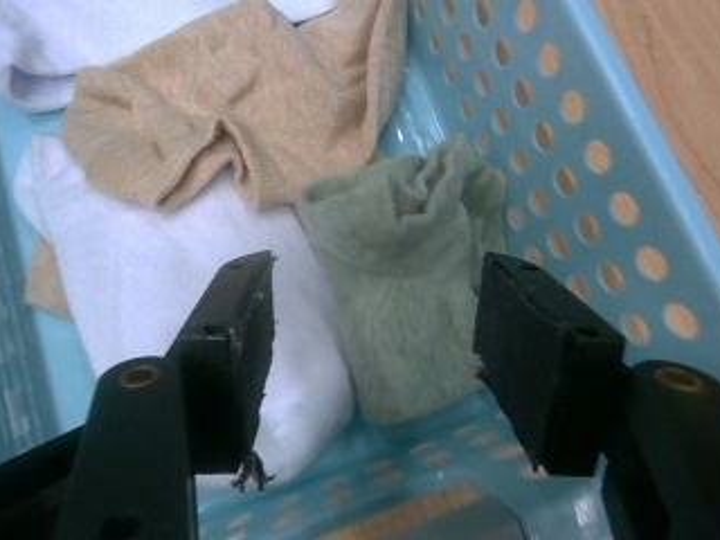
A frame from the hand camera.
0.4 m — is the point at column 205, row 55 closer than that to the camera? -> Yes.
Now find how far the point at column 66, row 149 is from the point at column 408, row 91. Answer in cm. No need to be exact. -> Close to 13 cm.
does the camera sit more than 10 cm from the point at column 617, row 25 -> Yes.
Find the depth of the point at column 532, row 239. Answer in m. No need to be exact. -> Estimated at 0.17 m.
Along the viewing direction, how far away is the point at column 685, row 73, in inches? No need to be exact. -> Its depth is about 9 in.
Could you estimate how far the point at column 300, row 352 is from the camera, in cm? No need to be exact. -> About 16 cm.
